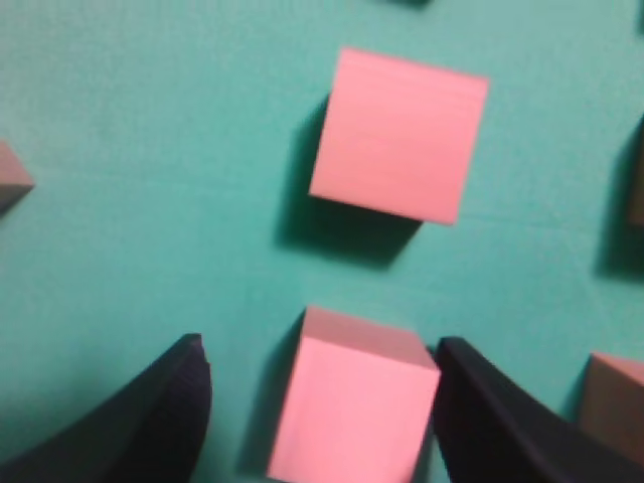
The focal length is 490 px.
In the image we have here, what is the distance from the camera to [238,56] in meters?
0.131

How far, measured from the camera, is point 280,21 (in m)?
0.130

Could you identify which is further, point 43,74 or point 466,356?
point 43,74

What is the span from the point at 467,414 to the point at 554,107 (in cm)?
8.2

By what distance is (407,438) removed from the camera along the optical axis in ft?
0.341

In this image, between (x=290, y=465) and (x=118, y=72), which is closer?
(x=290, y=465)

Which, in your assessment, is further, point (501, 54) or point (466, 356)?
point (501, 54)

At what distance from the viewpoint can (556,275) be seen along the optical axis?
132mm

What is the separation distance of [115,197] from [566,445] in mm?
117

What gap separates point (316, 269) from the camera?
0.133 meters

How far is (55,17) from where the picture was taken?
5.22 inches

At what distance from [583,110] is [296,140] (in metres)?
0.075

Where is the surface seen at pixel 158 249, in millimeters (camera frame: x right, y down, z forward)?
(-45, 7, 134)

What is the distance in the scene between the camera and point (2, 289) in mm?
134

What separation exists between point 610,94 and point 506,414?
9.1 cm

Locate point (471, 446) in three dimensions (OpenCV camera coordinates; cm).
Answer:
(2.8, 4.2, 9.4)

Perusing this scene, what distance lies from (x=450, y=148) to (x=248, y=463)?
0.100 metres

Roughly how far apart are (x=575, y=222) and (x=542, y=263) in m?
0.013

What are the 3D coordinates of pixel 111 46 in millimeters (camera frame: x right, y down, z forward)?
(-57, -47, 132)

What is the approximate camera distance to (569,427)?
0.079 meters

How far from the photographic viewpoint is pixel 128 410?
8.2 cm
